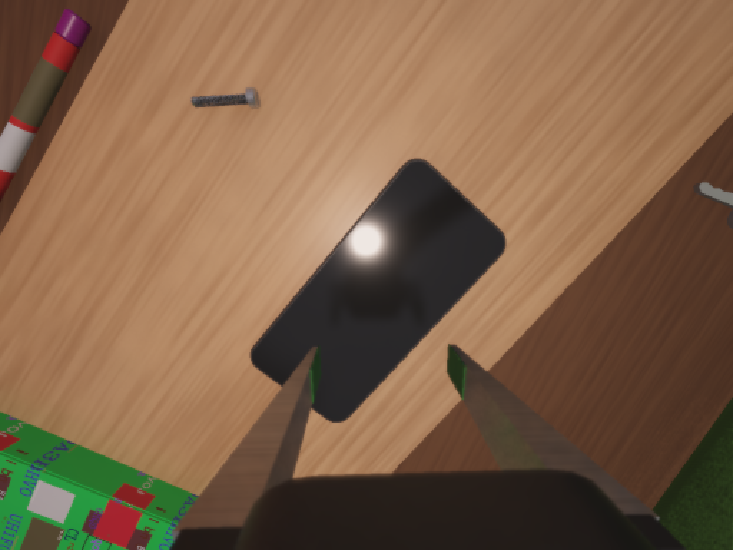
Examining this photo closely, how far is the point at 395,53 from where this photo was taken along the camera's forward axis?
0.137 meters

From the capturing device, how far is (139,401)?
0.171 metres

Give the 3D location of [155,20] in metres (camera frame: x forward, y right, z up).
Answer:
(0.134, -0.110, 0.132)

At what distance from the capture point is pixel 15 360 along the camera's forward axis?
0.166m

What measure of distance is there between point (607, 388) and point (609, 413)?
0.019 metres

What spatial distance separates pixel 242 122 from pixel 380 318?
0.444ft

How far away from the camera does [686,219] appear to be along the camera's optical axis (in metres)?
0.155

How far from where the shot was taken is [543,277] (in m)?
0.159

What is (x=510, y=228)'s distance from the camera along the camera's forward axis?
0.153 meters

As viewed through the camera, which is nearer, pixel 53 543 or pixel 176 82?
pixel 176 82

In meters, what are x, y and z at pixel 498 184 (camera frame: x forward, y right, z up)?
(0.149, 0.077, 0.053)

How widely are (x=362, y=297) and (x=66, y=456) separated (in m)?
0.223

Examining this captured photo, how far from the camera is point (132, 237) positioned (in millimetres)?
153

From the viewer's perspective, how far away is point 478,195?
0.150 meters

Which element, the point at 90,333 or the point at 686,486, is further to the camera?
the point at 686,486

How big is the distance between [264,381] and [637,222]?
25.4 centimetres

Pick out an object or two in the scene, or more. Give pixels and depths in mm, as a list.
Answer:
- pen (40, 93): 134 mm
- phone (381, 288): 151 mm
- bolt (229, 99): 134 mm

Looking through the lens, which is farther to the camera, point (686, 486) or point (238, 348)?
point (686, 486)
